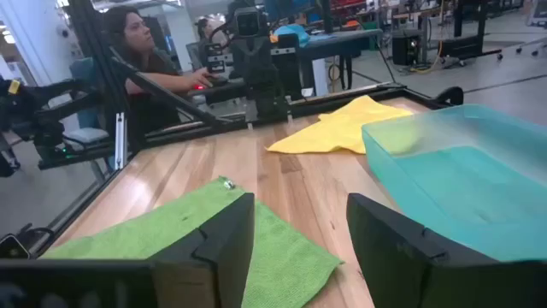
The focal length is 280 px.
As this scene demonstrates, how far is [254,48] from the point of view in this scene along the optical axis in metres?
0.543

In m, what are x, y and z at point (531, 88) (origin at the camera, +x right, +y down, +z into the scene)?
(2.718, -0.709, 2.910)

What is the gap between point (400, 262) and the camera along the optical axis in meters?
0.070

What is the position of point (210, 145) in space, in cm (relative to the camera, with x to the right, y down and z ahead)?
(-15.6, -2.6, 68.0)

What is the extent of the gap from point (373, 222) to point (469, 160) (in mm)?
419

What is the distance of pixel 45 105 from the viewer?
0.720 metres

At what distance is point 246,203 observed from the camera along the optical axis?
0.092 metres

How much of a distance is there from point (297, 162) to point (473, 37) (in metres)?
5.206

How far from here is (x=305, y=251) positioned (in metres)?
0.310

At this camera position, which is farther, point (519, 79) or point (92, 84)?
point (519, 79)

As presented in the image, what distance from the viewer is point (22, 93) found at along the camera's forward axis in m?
0.694

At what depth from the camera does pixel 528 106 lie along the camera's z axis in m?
2.552

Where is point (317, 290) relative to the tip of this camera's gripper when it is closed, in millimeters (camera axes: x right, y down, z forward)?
(30, 109, 153)

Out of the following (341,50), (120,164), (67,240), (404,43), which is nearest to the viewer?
(67,240)

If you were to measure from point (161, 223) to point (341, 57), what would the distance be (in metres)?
1.077

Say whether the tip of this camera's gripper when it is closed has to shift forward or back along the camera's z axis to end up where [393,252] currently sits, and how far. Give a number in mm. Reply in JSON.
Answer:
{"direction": "back", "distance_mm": 36}

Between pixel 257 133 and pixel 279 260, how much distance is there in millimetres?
426

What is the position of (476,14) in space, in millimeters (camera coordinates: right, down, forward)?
(3315, -2319, 4506)

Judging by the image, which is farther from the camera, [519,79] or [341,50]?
[519,79]

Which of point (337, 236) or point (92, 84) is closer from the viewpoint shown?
point (337, 236)

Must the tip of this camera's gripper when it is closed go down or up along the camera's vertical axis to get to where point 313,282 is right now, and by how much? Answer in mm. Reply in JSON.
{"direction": "down", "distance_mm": 105}

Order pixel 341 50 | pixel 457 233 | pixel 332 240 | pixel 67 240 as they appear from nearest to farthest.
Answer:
pixel 457 233
pixel 332 240
pixel 67 240
pixel 341 50

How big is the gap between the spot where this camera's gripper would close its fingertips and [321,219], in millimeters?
259

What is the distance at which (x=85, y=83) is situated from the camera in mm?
724

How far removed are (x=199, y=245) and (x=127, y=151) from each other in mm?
729

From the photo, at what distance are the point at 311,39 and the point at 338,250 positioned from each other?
3.247ft

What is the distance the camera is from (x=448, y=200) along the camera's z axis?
0.342m
